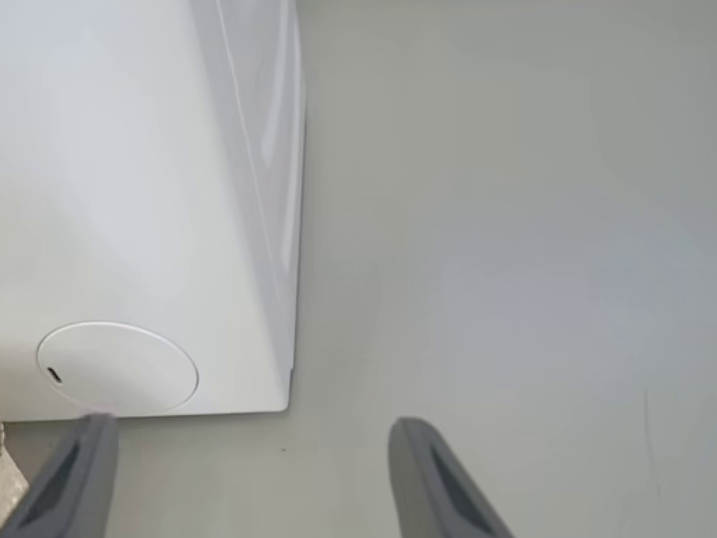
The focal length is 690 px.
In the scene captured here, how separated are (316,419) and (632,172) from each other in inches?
13.60

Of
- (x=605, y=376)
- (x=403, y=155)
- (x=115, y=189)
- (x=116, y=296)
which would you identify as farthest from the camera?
(x=403, y=155)

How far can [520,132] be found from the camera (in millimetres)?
674

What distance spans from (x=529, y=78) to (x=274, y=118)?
353 mm

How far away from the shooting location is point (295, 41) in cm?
67.1

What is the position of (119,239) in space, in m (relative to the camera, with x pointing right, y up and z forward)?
(-0.121, 0.016, 0.336)

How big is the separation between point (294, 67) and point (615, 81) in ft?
1.00

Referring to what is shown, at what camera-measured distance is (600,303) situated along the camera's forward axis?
20.96 inches

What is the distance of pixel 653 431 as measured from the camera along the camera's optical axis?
0.46 metres

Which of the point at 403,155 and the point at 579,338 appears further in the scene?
the point at 403,155

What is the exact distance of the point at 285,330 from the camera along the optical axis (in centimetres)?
44.9

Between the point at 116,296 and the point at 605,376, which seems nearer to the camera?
the point at 116,296

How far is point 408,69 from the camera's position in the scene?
2.490ft

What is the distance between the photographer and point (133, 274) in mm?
356

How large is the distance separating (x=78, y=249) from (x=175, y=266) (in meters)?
0.05

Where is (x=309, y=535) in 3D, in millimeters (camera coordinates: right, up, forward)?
(-30, -167, 421)

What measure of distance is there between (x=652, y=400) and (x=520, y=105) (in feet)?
1.08

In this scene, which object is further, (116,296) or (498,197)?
(498,197)

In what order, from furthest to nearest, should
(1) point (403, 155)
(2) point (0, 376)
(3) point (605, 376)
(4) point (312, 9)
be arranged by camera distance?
(4) point (312, 9) > (1) point (403, 155) > (3) point (605, 376) > (2) point (0, 376)

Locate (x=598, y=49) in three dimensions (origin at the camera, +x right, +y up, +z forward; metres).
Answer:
(0.235, 0.217, 0.748)

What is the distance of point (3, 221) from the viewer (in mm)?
321

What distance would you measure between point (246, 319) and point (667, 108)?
475 millimetres

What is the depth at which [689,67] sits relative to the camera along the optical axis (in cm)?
71.2
